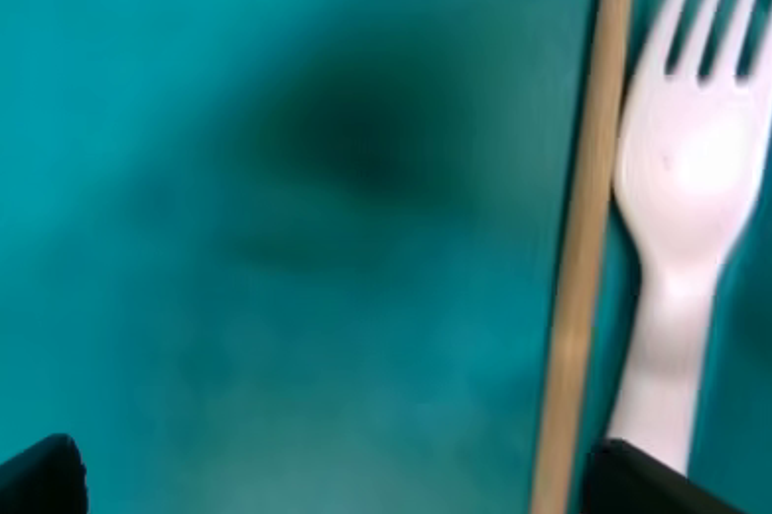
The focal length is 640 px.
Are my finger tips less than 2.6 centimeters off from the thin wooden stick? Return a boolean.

false

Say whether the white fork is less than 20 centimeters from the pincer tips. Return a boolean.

true

